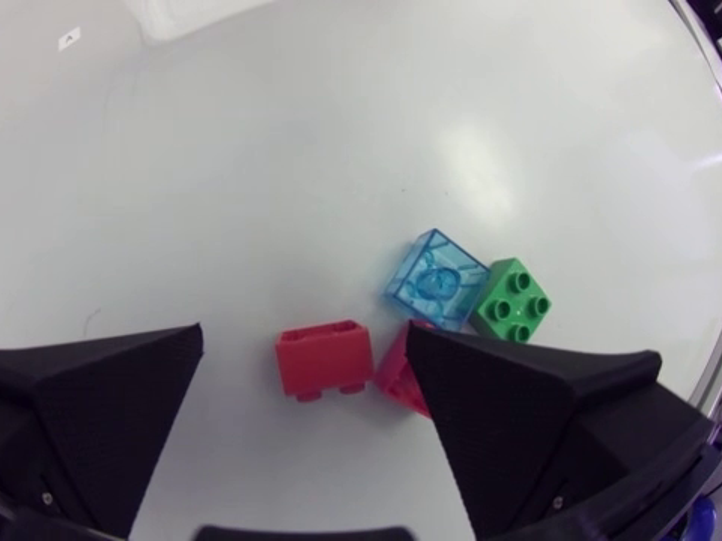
What's the depth of the surface at <488, 139> in this frame? In centimetres, please. Return JSON.
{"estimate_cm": 16.3}

Can you see whether the surface at <358, 29> or the blue brick seen at <439, 281> is farther from the camera? Return JSON.
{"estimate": "surface at <358, 29>"}

What's the range from the camera to the surface at <256, 477>? In centimetres, please. Return JSON.
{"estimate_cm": 13.4}

